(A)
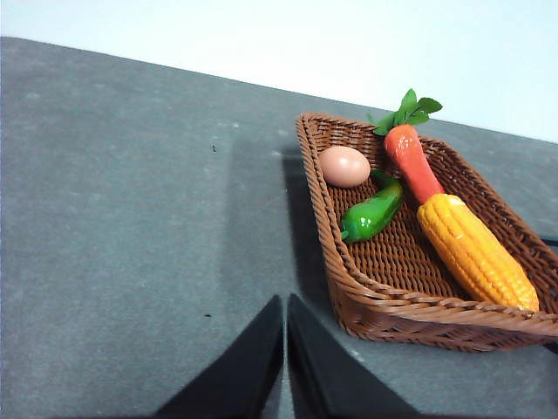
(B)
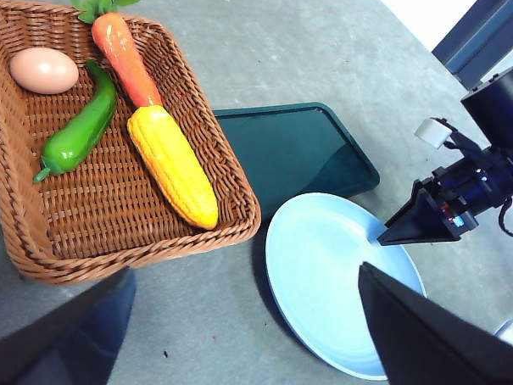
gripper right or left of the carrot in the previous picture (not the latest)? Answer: Left
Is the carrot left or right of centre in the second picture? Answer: Left
